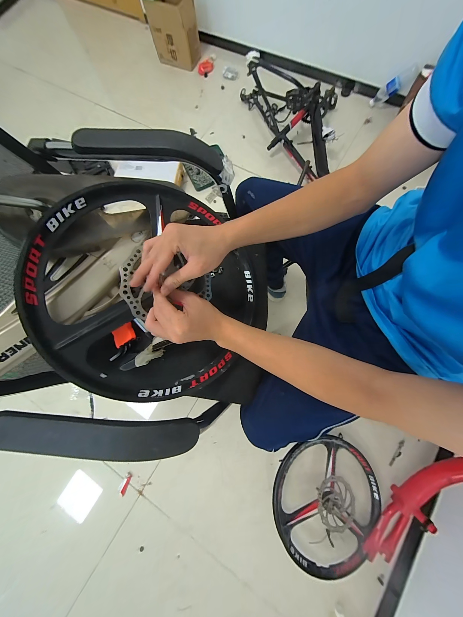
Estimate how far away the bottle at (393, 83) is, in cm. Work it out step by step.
Endpoints: (369, 103), (417, 68)
Actual span ~ 32.7 cm
Span in the image = sqrt((417 - 369)**2 + (103 - 68)**2) = 59 px
Focal length ~ 190 px
Distance = focal length * actual span / span in the image = 190 * 32.7 / 59 = 105.3 cm
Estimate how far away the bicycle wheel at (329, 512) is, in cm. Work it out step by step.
Endpoints: (326, 434), (326, 581)
Actual span ~ 52.3 cm
Span in the image = 581 - 434 = 147 px
Distance = focal length * actual span / span in the image = 190 * 52.3 / 147 = 67.6 cm
